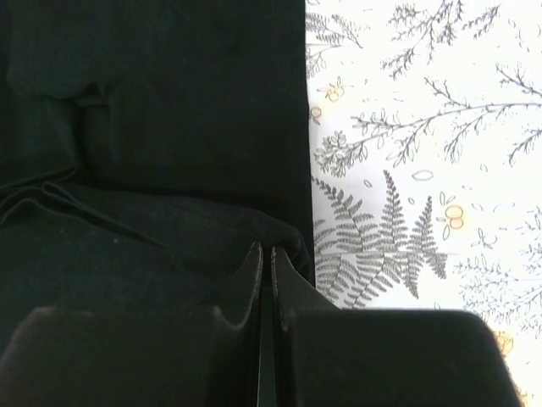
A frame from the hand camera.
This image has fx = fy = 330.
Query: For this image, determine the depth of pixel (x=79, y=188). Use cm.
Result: 19.3
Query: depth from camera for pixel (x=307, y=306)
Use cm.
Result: 7.9
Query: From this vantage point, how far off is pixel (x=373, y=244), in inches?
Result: 7.7
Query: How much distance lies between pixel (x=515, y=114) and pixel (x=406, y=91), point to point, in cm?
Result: 5.4
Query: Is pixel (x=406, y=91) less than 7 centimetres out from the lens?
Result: nope
